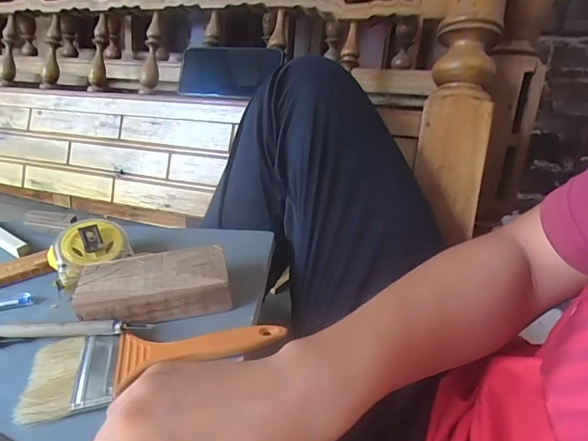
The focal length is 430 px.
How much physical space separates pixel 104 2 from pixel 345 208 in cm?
67.7

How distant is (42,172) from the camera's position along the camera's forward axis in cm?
75.3

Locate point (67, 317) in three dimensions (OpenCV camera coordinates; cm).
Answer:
(-20.4, 8.7, 36.9)

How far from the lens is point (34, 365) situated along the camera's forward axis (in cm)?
30.8

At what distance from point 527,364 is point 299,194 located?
252mm

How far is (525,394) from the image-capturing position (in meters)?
0.310

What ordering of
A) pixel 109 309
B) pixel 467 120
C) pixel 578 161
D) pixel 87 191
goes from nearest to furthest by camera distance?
pixel 109 309 < pixel 467 120 < pixel 87 191 < pixel 578 161

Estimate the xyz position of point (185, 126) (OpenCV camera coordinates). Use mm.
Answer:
(-171, -147, 660)

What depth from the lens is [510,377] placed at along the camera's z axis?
324mm

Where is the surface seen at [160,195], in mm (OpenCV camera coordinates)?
(-215, -40, 671)

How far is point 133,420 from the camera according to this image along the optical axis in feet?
0.663

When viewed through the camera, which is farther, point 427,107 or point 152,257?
point 427,107

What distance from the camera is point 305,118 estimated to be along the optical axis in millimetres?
481

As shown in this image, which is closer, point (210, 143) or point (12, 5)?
point (210, 143)

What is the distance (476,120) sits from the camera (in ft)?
1.803

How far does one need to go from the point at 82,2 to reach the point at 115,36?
87 mm

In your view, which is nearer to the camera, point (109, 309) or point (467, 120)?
point (109, 309)

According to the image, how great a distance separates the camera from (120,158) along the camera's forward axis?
2.275 feet

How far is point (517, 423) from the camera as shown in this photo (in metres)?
0.294

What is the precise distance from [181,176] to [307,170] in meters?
0.275

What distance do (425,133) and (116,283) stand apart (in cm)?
41.4

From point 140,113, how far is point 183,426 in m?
0.598

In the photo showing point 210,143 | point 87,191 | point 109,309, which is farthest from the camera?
point 87,191
